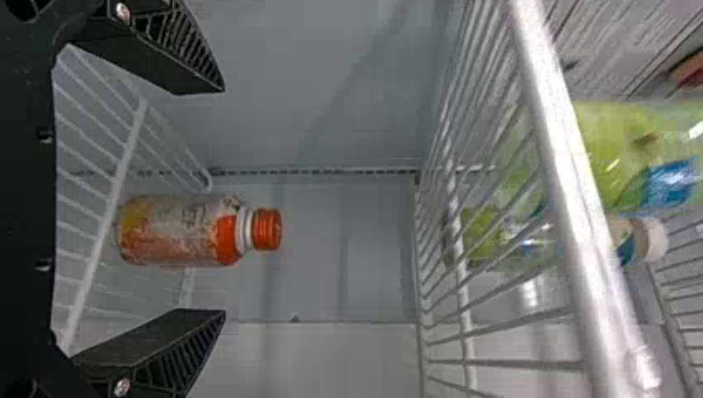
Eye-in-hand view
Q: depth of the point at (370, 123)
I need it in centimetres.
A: 38.5 cm
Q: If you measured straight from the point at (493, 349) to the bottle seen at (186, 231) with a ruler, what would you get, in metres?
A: 0.344 m
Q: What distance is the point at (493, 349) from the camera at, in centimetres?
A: 40.4 cm
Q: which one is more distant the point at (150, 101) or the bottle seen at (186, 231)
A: the point at (150, 101)
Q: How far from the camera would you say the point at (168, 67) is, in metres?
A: 0.148 m
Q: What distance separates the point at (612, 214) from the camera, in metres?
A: 0.160 m
